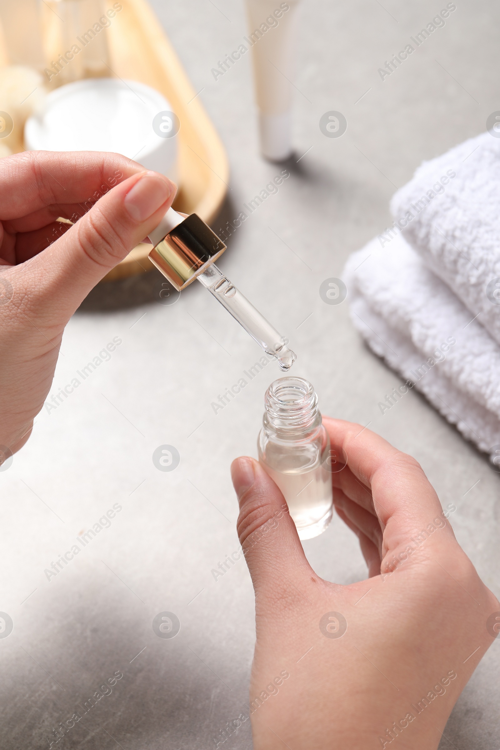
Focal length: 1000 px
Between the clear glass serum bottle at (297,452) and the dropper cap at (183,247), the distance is 76 millimetres.
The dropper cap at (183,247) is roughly 20 millimetres across.
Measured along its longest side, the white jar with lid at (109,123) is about 62 millimetres.
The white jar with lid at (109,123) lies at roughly 422 millimetres from the camera.
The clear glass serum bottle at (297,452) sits 318 millimetres from the camera.
